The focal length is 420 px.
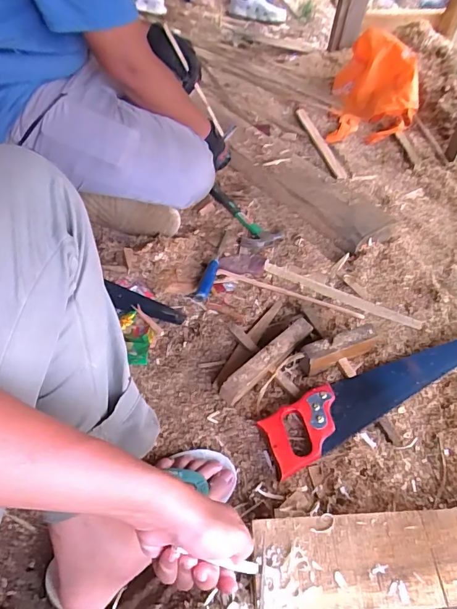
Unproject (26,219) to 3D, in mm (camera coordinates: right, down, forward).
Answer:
(-168, -71, 353)

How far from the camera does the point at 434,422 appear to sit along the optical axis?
654 mm

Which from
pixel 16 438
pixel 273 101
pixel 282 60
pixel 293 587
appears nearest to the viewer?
pixel 16 438

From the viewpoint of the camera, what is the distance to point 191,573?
0.363 meters

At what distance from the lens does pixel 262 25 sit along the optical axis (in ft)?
5.666

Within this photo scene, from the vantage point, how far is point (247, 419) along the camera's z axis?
670mm

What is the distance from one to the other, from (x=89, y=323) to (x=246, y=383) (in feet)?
1.031

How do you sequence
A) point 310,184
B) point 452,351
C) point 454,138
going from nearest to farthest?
1. point 452,351
2. point 310,184
3. point 454,138

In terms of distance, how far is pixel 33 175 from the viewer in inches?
14.48

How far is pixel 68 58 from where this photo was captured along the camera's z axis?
31.80 inches

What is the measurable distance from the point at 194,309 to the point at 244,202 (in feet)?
1.101

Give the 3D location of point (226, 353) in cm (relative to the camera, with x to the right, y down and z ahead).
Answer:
(-0.4, 8.4, 73.0)

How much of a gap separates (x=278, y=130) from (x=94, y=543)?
45.64 inches

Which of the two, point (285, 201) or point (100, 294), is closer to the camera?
point (100, 294)

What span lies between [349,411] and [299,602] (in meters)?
0.274

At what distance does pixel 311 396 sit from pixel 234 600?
0.933 ft

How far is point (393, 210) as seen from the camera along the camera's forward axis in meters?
1.029

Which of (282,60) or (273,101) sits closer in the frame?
(273,101)

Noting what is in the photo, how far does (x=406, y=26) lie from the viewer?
4.276 feet

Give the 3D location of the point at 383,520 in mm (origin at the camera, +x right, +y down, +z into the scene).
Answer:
(188, 261, 512)

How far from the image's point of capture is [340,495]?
582mm

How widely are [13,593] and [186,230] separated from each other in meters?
0.729
